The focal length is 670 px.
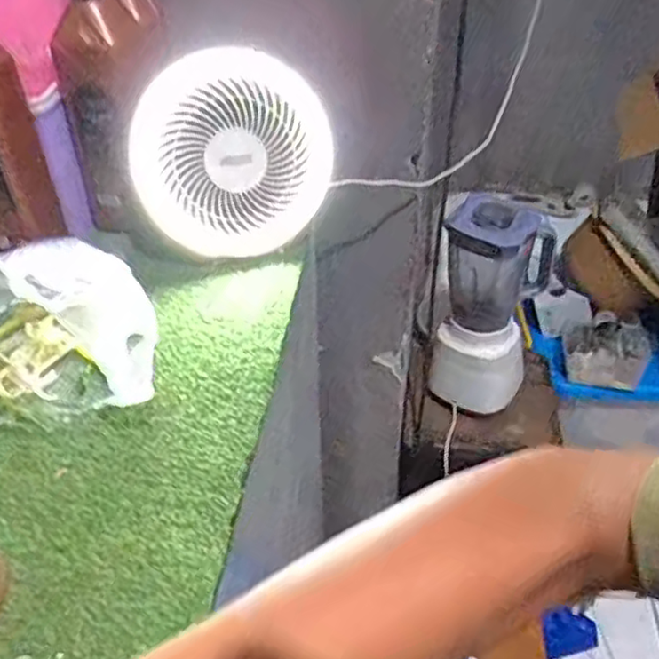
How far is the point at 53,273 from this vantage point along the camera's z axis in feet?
1.694

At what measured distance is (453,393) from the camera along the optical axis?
4.054 ft

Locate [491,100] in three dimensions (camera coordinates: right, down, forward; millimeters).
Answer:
(238, -336, 979)

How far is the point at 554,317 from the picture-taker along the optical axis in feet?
4.528

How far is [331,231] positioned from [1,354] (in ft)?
1.758

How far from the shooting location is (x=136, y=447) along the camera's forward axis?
1.624ft

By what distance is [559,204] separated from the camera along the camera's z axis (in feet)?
8.441

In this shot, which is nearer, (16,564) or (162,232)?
(16,564)

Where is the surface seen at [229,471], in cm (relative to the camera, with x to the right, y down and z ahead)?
(-7.1, 10.0, 47.1)

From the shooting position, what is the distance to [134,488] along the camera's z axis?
1.525 feet

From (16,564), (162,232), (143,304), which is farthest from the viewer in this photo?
(162,232)

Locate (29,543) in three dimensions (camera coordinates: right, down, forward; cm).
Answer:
(-19.2, 13.8, 42.7)

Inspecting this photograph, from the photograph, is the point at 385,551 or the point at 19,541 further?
the point at 19,541

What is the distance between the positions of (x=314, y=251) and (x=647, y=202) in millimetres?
802

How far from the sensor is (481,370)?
1196 millimetres

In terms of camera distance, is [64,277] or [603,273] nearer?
[64,277]

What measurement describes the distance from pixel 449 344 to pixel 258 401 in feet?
2.308

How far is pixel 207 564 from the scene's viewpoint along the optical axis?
1.357 ft

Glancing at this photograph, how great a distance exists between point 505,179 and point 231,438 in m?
2.235

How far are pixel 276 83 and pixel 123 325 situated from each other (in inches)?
11.02

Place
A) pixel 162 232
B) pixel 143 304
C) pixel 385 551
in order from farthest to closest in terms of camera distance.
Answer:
pixel 162 232 > pixel 143 304 > pixel 385 551

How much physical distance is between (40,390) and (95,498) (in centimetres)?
12.6

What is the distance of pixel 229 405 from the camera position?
1.723ft
